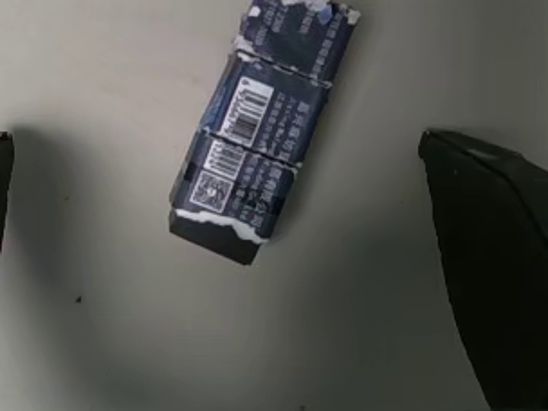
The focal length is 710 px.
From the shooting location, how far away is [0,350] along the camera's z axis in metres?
0.13

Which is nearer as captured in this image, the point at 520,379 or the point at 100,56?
the point at 520,379

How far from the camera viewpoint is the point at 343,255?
5.10 inches

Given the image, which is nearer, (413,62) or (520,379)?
(520,379)

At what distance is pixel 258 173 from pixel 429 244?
0.04 metres

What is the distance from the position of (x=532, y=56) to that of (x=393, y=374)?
0.198 feet

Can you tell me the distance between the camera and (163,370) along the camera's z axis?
129mm

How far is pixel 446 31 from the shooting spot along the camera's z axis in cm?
12.5

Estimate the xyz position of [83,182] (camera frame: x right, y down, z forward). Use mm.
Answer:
(-34, -4, 123)

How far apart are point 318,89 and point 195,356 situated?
0.05 meters

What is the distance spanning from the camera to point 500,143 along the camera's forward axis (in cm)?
13.0

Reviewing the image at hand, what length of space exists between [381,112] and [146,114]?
41 mm

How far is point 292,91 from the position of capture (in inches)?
4.44

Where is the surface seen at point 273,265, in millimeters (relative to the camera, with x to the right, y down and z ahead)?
(-1, 10, 129)

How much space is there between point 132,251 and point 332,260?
3.5 centimetres

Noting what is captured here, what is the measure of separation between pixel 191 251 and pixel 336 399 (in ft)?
0.12

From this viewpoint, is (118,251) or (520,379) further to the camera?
(118,251)

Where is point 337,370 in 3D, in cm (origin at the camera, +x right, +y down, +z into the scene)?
(1.1, 2.9, 13.2)

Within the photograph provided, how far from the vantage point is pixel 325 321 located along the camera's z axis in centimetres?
13.1

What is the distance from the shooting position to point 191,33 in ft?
0.40

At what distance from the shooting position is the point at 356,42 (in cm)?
12.4
